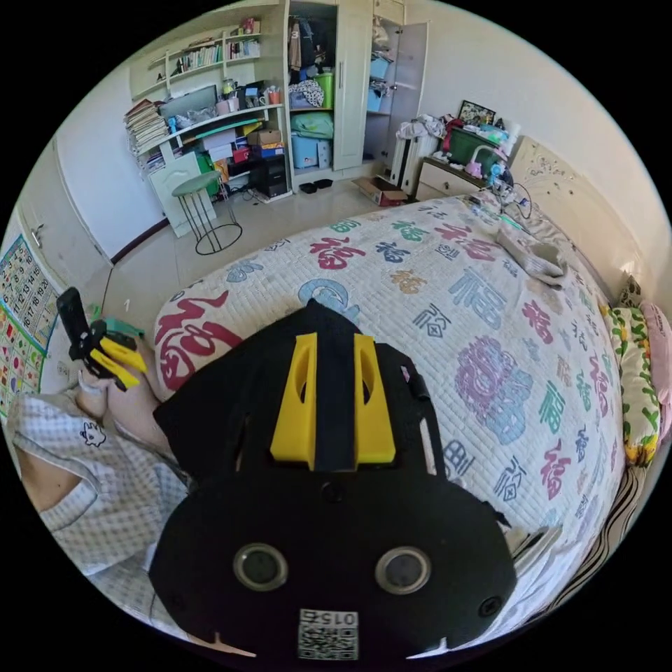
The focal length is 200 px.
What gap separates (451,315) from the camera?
1.130 feet

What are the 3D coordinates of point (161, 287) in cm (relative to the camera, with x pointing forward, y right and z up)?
(107.9, -126.0, 38.5)

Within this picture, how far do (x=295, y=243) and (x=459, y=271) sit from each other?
40.7 centimetres

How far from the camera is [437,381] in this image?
28.6cm

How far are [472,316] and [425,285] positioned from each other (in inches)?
4.69

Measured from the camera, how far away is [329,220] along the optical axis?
1389 millimetres

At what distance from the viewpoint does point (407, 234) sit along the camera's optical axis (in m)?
0.490

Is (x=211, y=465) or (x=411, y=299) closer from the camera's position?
(x=211, y=465)

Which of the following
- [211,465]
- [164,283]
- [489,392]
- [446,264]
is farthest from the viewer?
[164,283]

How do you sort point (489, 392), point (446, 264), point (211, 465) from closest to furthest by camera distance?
1. point (211, 465)
2. point (489, 392)
3. point (446, 264)

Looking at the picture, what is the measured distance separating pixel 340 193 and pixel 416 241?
1659 millimetres

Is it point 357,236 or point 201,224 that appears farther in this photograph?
point 201,224

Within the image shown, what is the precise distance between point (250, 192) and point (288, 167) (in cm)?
53.7

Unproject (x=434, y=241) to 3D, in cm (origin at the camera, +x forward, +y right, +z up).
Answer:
(47.9, 28.7, 28.2)

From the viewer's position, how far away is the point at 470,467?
0.717 ft

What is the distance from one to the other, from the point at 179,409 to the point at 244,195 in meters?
2.256

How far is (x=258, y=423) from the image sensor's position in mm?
67

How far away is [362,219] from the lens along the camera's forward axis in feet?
1.726

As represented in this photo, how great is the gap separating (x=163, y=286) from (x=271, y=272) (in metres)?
1.329

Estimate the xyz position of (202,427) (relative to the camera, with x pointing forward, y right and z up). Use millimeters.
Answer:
(221, -181, -120)

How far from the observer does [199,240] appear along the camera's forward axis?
1.285 metres

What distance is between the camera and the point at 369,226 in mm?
501

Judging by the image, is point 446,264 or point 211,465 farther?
point 446,264
